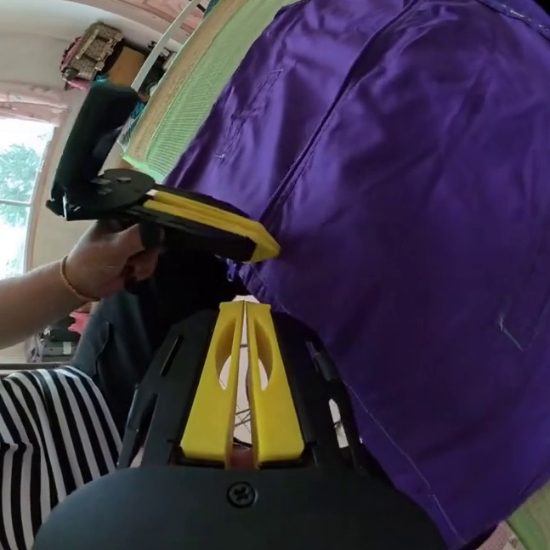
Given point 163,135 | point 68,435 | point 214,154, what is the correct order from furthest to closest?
point 163,135, point 214,154, point 68,435

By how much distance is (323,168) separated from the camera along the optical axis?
185mm

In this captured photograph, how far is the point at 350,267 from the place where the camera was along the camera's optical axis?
0.533 feet

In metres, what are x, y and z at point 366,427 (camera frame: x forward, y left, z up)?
(0.136, -0.067, -0.100)

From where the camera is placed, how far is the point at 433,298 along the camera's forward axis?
0.13m

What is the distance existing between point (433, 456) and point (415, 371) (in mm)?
61

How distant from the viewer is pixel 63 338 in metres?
2.00

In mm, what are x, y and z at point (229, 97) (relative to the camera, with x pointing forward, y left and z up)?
(288, 56, 256)

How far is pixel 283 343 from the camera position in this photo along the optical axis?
3.59 inches

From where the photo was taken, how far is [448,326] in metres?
0.12

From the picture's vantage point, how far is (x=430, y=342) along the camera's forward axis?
0.417 ft

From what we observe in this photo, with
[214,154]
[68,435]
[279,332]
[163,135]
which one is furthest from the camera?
[163,135]

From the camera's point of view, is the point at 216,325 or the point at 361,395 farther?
the point at 361,395

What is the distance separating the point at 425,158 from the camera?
14.4 cm

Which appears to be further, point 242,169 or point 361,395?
point 242,169

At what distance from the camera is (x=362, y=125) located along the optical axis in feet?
0.56

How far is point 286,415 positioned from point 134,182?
0.631 ft

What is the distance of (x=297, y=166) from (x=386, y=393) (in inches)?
7.45

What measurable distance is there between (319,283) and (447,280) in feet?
0.29

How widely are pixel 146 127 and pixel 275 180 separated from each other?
23.67 inches

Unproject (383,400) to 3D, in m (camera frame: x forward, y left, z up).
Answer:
(0.134, -0.074, -0.079)

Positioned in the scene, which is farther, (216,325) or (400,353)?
(400,353)

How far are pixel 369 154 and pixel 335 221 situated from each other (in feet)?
0.20
